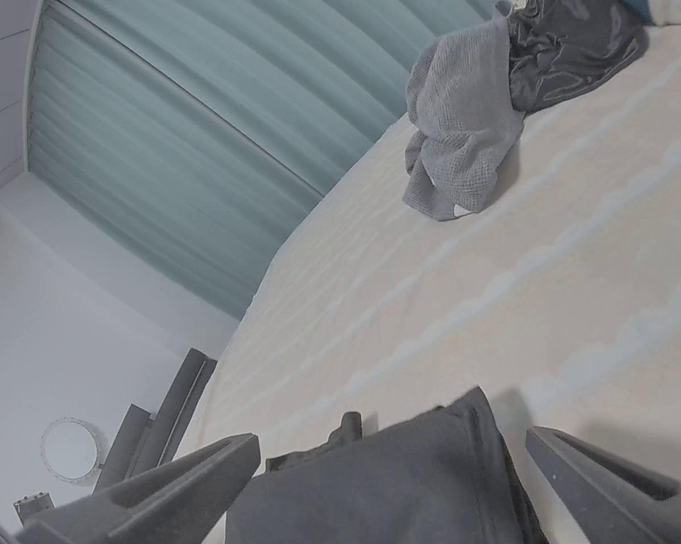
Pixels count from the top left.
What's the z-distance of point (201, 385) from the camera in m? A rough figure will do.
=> 2.2
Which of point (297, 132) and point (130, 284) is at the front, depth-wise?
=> point (297, 132)
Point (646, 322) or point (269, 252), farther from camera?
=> point (269, 252)
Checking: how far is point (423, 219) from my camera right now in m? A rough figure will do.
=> 0.3
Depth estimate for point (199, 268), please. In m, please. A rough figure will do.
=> 2.3
